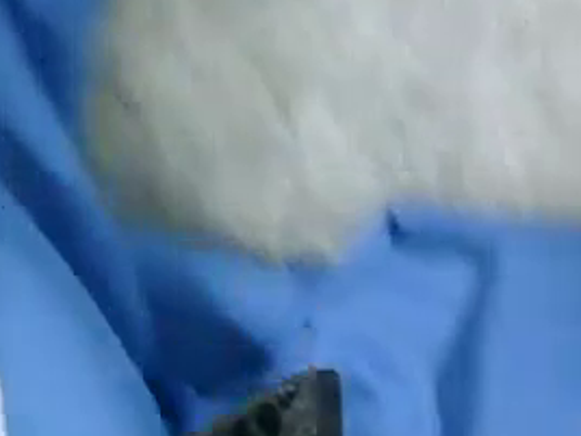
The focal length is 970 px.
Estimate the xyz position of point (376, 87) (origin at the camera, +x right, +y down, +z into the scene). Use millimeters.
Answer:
(21, -31, 235)

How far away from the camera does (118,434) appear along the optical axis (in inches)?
8.85

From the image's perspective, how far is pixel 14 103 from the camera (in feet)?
0.763

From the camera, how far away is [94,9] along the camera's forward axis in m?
0.234

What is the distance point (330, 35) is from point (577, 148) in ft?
0.217

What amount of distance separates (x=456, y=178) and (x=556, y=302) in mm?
40

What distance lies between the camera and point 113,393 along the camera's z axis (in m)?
0.225

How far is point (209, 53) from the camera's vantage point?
23.5 centimetres

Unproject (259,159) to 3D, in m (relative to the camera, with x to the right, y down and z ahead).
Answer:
(-0.007, -0.014, 0.238)

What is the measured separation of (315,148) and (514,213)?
5.2 centimetres

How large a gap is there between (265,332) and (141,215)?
0.135 feet

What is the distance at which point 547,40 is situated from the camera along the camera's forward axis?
232mm

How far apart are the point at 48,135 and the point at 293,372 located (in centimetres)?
8.1

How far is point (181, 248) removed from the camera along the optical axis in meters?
0.241

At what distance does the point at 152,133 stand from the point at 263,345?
58 mm

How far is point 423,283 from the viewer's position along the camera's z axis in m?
0.240

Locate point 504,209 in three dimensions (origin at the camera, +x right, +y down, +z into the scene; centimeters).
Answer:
(5.2, -0.2, 23.7)

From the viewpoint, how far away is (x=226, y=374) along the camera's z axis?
246mm
